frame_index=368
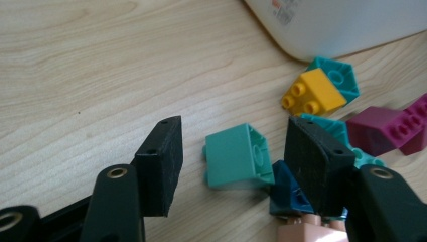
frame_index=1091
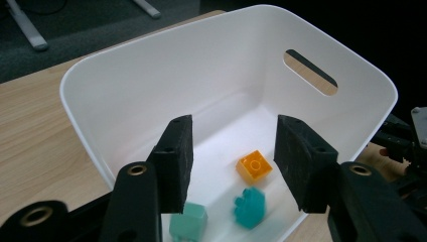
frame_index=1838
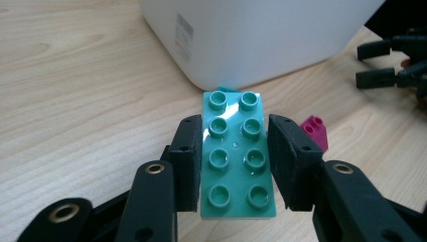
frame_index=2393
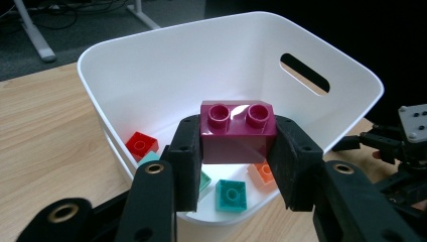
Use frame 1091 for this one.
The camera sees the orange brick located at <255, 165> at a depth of 275 millimetres.
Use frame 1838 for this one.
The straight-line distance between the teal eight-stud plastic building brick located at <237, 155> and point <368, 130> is 221 millimetres.
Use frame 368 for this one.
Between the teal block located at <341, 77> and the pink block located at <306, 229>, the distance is 123 millimetres.
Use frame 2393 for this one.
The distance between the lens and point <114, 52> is 195 millimetres.
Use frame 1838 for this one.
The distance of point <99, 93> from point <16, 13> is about 132 millimetres.
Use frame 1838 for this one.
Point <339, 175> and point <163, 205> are 51 millimetres apart.
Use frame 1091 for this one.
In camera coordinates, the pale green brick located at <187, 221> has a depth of 218 millimetres.
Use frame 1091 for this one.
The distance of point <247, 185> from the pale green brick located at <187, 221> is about 94 millimetres.
